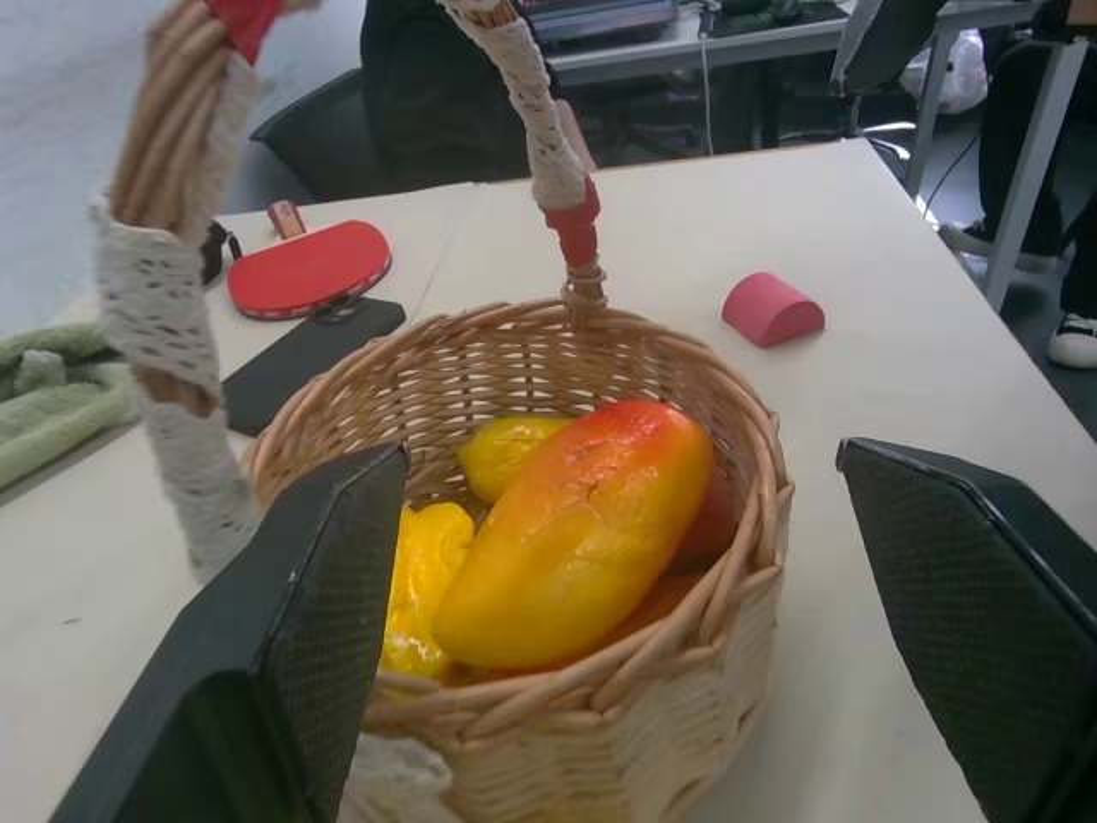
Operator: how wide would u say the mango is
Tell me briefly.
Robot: Close to 2.4 inches.
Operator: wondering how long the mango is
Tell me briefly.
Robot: close to 4.4 inches
